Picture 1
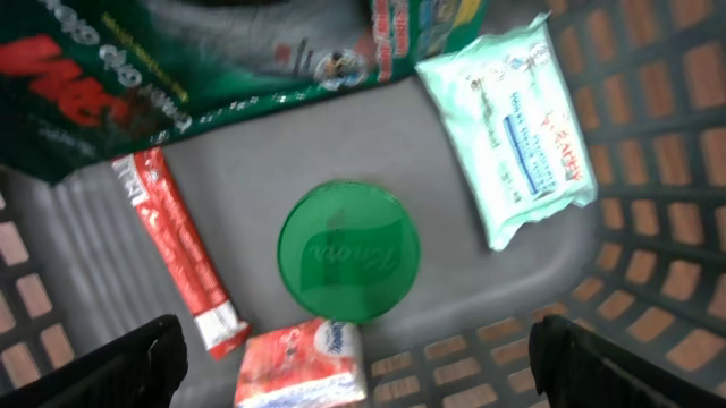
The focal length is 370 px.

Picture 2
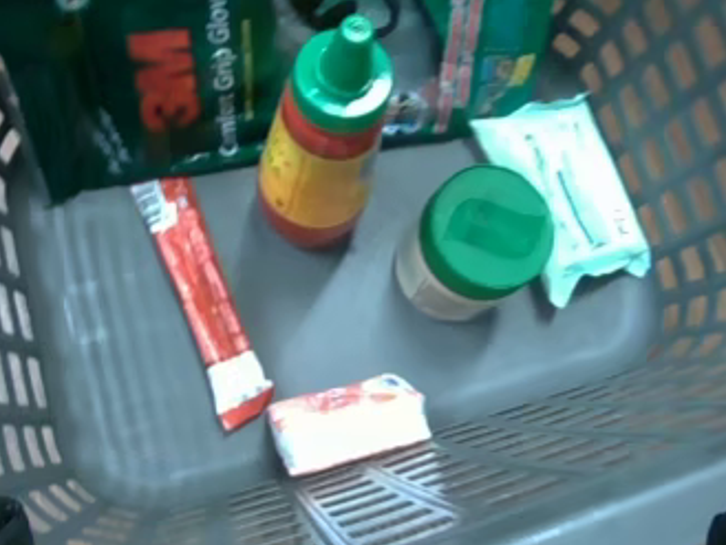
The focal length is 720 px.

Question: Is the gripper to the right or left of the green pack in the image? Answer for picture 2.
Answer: Right

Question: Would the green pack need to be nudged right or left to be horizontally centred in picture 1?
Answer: Left

